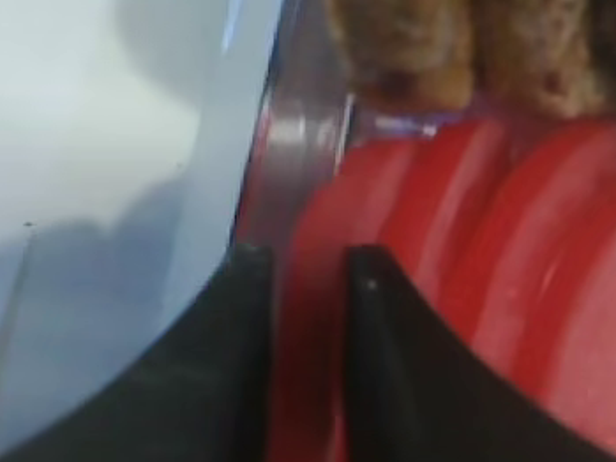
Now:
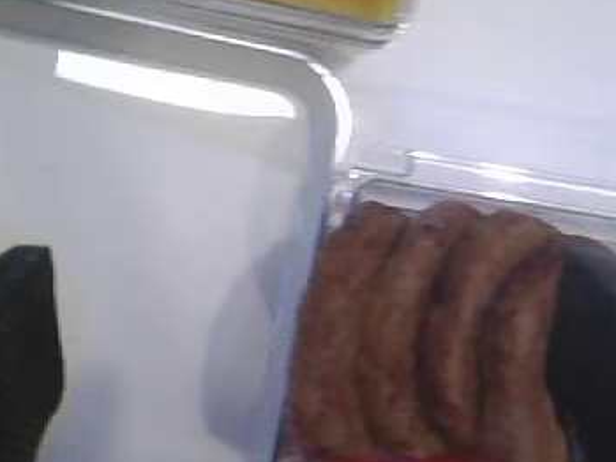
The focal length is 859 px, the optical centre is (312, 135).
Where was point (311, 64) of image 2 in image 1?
out of view
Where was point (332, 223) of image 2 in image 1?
out of view
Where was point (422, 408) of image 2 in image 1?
[597, 8]
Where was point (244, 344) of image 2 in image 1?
out of view
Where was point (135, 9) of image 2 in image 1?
out of view
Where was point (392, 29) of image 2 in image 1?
out of view
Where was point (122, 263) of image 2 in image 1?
out of view
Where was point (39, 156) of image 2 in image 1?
out of view
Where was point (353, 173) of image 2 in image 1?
out of view
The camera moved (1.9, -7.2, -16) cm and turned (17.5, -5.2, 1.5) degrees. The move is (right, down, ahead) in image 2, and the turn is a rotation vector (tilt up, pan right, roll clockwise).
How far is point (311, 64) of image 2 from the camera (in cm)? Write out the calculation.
In image 1: out of view, so can't triangulate
Depth by eye ≈ 32.8 cm
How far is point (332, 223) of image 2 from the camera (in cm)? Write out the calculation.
In image 1: out of view, so can't triangulate
Depth by eye ≈ 30.4 cm
